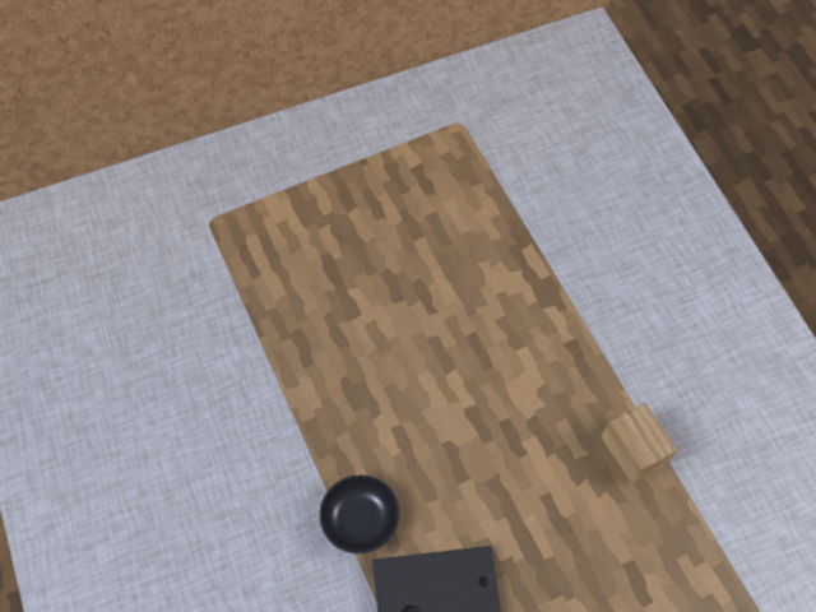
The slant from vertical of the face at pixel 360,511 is 90°.
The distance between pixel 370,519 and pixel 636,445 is 0.273 m.
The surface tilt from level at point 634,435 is 0°.
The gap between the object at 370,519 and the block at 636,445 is 0.222 m.
